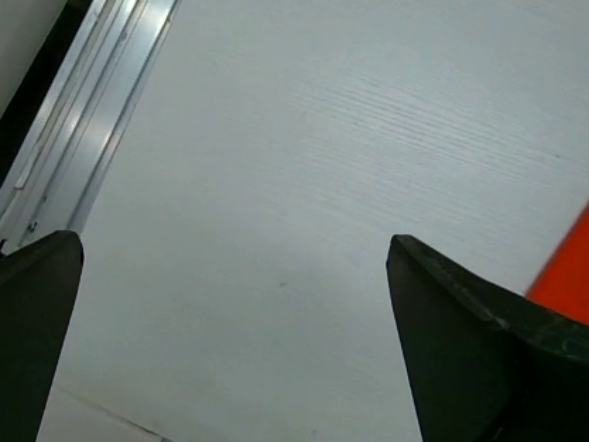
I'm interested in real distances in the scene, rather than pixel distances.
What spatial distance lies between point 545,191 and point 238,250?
22.4 cm

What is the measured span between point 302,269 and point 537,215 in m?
0.171

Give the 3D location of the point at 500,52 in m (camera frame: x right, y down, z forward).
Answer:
(0.151, -0.124, 0.412)

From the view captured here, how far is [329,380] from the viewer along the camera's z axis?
1.318ft

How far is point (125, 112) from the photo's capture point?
1.374 ft

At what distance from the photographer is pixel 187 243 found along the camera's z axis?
15.97 inches

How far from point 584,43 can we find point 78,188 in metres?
0.393

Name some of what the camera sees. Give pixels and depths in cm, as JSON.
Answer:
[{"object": "aluminium rail", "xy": [113, 106], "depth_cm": 41.8}]

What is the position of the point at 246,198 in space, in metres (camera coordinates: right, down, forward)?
(-0.036, -0.017, 0.407)

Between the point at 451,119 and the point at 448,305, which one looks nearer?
the point at 448,305

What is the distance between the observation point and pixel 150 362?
40.2 cm

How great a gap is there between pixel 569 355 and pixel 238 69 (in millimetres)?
371

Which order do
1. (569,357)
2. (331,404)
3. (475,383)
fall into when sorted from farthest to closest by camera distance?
(331,404), (475,383), (569,357)

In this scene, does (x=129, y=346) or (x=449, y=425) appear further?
(x=129, y=346)

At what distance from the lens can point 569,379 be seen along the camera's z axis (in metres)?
0.067

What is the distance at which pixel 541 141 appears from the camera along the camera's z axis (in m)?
0.409

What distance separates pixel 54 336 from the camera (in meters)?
0.131

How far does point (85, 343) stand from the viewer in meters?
0.402
